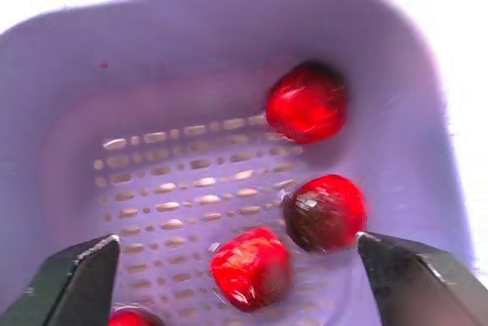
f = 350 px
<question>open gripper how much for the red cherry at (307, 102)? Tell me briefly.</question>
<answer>The width across the red cherry at (307, 102) works out to 1.2 inches.</answer>
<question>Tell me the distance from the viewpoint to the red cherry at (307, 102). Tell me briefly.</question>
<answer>From the lens, the red cherry at (307, 102) is about 5.2 inches away.</answer>
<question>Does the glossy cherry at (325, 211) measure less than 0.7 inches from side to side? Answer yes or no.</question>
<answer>no</answer>
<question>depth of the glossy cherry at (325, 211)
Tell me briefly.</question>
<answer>The glossy cherry at (325, 211) appears at a camera distance of 5.3 inches.</answer>
